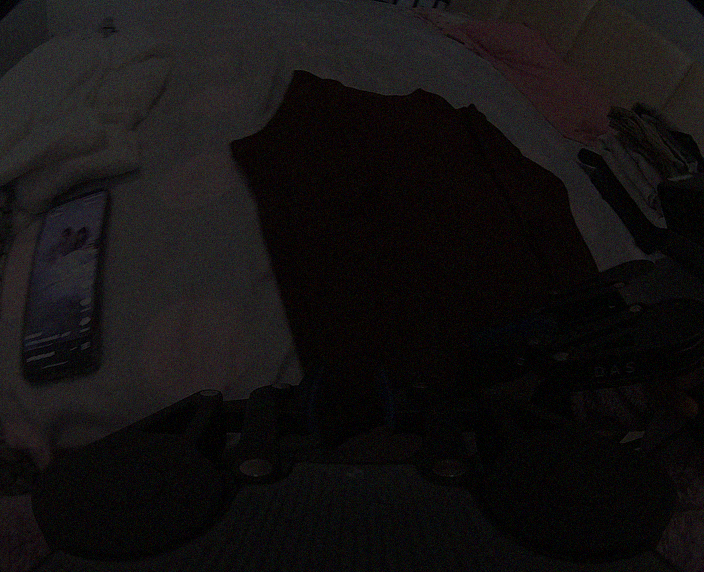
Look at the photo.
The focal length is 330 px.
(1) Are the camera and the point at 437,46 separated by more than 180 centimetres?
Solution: no
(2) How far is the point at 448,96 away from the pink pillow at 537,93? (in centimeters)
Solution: about 48.0 centimetres
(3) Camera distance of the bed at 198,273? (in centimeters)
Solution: about 20.4 centimetres
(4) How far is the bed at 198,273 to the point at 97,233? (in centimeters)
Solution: about 9.3 centimetres
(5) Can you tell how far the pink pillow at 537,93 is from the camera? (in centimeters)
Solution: about 71.1 centimetres
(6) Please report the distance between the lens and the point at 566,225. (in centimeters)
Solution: about 33.9 centimetres
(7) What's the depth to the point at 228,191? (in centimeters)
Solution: about 24.4 centimetres
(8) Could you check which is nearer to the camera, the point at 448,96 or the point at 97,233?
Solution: the point at 97,233
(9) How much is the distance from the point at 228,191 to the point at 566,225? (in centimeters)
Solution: about 37.5 centimetres
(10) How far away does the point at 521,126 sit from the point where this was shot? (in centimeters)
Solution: about 52.6 centimetres
